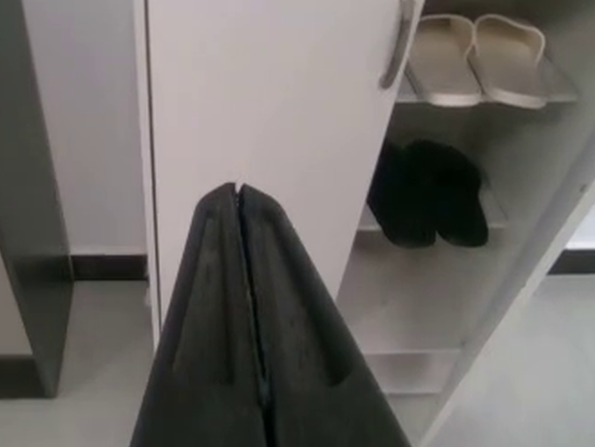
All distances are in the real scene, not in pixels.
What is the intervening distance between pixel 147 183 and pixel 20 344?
1.172 feet

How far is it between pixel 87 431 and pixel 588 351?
0.886 metres

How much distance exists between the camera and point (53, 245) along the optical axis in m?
0.886

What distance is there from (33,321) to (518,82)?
2.172ft

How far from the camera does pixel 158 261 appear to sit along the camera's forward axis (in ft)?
2.298

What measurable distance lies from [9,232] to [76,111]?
0.842 ft

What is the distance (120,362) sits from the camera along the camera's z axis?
3.200ft

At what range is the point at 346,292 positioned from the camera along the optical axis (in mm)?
980

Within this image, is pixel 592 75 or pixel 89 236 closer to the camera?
pixel 592 75

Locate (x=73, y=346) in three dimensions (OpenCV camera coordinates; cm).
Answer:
(-38.9, 21.4, 97.9)

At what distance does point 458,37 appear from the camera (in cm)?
73.2

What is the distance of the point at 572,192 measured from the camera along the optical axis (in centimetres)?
72.1

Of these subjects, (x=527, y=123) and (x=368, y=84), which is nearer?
(x=368, y=84)

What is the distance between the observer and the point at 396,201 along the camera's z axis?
32.80 inches

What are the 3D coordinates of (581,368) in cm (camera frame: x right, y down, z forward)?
(48.4, 25.3, 113.6)

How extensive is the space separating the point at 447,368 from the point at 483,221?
0.310 metres

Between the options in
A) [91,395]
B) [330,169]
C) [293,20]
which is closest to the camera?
[293,20]

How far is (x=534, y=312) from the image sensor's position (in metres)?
1.198

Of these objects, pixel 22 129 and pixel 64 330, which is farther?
pixel 64 330

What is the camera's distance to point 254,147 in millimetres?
605

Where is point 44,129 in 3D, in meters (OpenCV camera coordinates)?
(-0.372, -0.139, 0.825)

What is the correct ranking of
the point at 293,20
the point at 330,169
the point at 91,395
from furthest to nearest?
the point at 91,395 > the point at 330,169 > the point at 293,20

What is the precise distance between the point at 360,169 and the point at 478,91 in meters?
0.152
